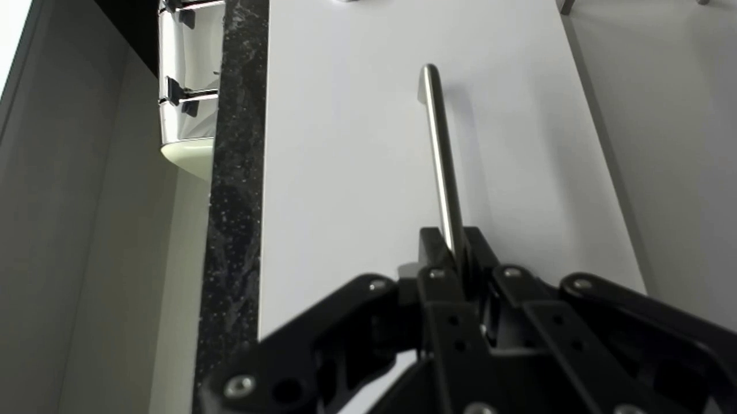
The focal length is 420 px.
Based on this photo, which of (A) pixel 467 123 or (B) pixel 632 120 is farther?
(B) pixel 632 120

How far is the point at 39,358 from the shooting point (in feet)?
2.367

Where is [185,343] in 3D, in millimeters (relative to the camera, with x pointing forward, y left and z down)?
(801, 353, 257)

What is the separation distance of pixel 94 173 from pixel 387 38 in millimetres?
891

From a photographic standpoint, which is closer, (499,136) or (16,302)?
(499,136)

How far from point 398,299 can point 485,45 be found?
0.151 meters

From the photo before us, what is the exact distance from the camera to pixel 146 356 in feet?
2.602

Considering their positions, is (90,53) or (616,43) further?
(90,53)

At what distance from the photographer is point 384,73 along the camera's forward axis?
21.3 cm

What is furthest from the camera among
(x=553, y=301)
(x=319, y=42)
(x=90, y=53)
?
(x=90, y=53)

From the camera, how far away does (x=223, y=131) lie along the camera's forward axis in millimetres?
267

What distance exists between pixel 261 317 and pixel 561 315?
4.52 inches

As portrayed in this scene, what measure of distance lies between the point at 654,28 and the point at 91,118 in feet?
3.205

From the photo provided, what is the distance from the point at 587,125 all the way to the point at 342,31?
132mm

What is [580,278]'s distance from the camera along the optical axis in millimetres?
122

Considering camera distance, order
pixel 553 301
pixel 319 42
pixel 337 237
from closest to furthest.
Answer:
pixel 553 301
pixel 337 237
pixel 319 42

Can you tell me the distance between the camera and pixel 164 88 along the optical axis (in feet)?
1.723

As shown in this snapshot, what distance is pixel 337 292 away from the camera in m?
0.116

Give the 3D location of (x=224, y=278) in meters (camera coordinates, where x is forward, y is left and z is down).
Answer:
(0.229, 0.080, 0.038)

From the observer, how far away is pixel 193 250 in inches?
34.07

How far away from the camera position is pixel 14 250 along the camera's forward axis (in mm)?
665

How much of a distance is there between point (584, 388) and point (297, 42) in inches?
8.28

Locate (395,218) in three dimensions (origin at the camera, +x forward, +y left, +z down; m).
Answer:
(0.182, -0.010, 0.004)
